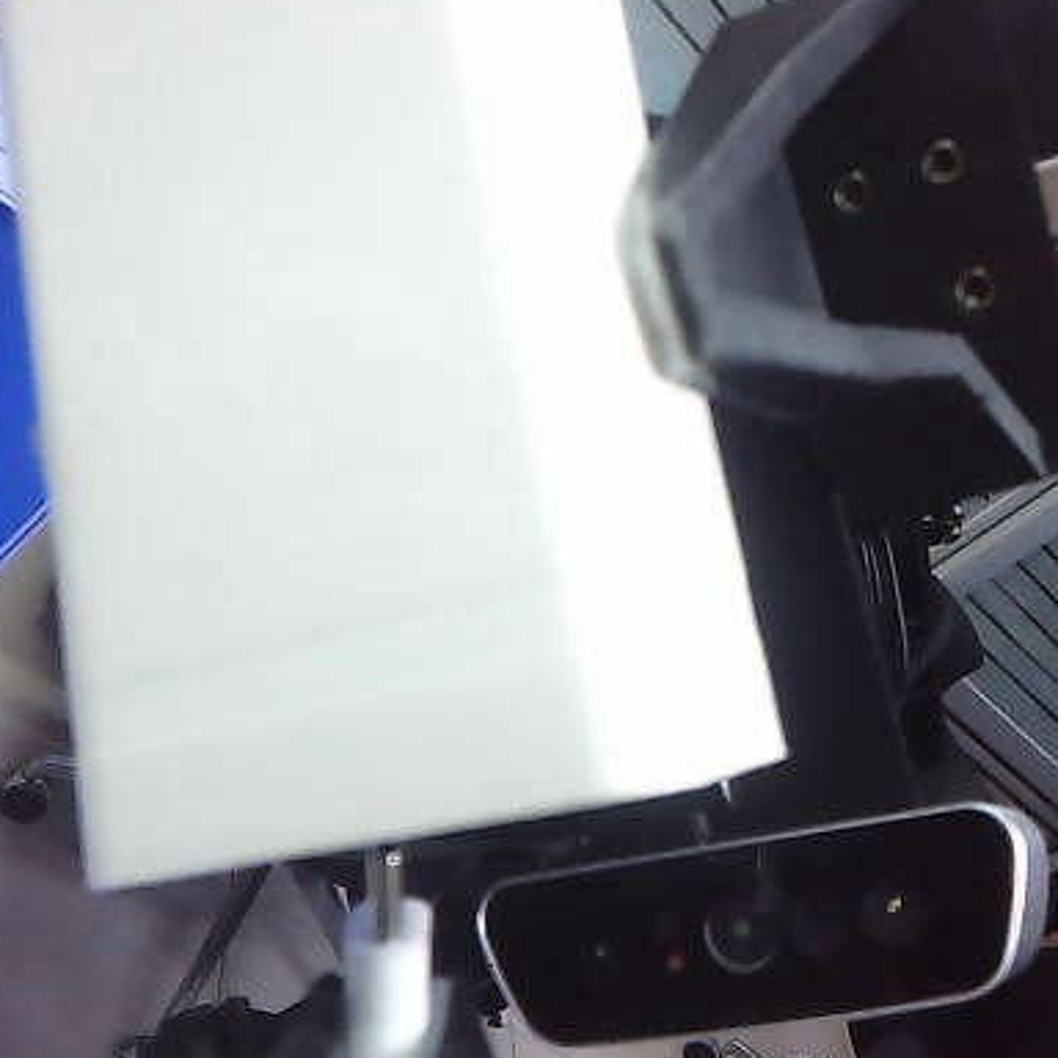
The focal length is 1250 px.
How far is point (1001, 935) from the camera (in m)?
0.154
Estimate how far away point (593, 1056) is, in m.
2.252
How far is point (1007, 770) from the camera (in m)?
3.028
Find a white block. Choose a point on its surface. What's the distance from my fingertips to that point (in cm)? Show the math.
Where the fingertips would meet: pixel (388, 998), depth ≈ 9.5 cm
White block: pixel (406, 574), depth ≈ 7.3 cm
Forward = object depth - fingertip depth = 7.3 - 9.5 = -2.2 cm
Right of the fingertips ≈ 0.3 cm
Down from the fingertips ≈ -3.3 cm
Distance = √(forward² + right² + down²) = √((-2.2)² + 0.3² + (-3.3)²) = 4.0 cm
